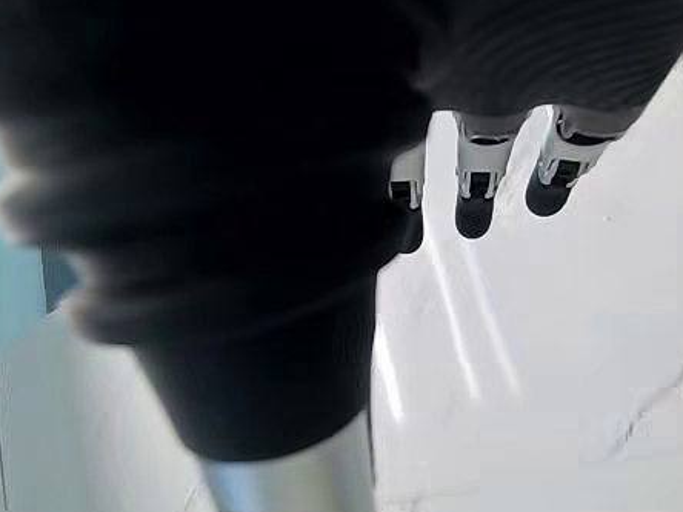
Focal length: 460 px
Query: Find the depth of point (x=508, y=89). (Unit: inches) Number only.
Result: 3.1
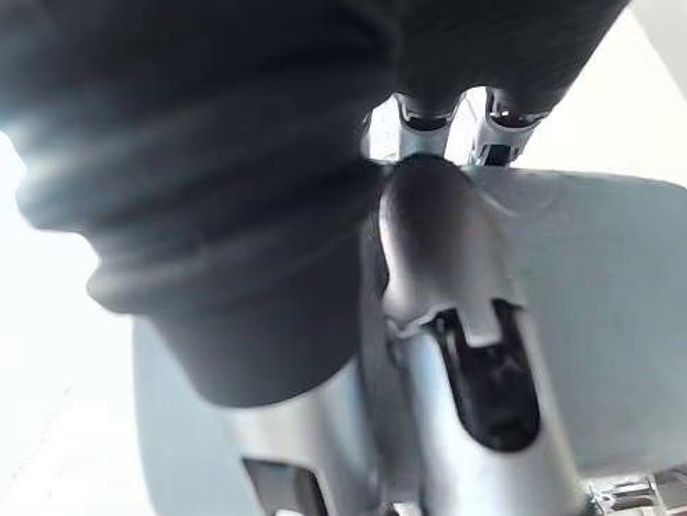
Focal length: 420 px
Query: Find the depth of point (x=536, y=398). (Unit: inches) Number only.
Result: 2.7
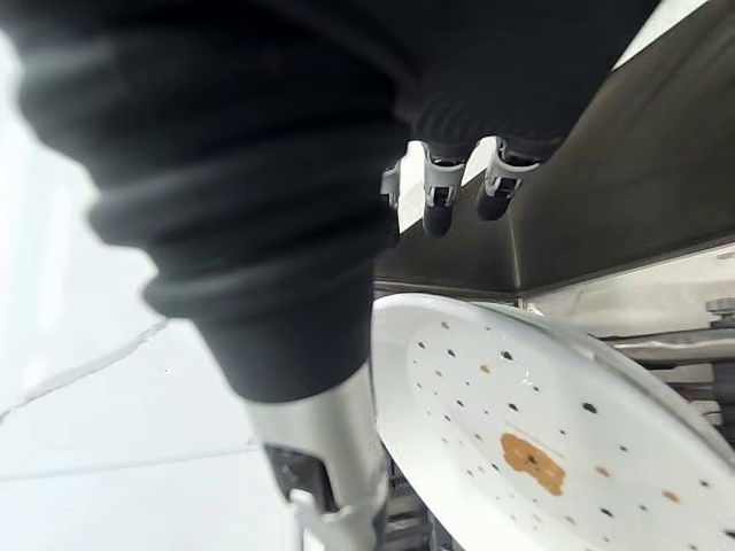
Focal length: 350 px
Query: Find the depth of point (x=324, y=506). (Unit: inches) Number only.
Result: 2.8
